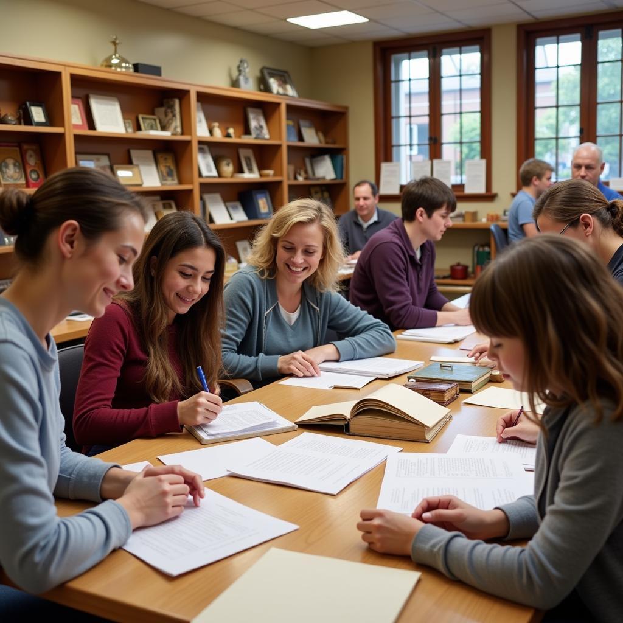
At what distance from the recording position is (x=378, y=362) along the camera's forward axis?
2.50 m

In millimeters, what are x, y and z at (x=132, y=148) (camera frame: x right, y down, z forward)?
(-1216, -1109, 4852)

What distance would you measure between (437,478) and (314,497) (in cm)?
26

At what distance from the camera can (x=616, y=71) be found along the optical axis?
605cm

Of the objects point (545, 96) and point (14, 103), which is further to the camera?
point (545, 96)

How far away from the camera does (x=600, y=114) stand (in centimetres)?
617

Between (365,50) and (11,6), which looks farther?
(365,50)

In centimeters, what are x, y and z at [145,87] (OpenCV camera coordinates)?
(-113, -152, 486)

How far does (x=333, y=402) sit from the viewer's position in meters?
2.04

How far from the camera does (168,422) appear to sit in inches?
68.7

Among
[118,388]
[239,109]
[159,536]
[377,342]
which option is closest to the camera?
[159,536]

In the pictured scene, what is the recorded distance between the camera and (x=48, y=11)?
435 centimetres

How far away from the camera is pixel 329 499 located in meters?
1.38

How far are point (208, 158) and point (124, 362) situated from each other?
370cm

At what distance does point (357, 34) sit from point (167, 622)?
20.7ft

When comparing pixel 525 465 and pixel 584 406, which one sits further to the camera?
pixel 525 465

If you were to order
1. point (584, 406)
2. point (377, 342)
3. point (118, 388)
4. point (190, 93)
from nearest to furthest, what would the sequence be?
point (584, 406) < point (118, 388) < point (377, 342) < point (190, 93)

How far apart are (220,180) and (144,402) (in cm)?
356

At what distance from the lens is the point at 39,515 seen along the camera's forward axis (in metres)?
1.04

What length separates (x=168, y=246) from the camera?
202 centimetres

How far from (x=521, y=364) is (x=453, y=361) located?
1.48m

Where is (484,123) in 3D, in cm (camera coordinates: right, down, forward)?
(158, -171, 653)

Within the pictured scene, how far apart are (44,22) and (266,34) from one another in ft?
7.99
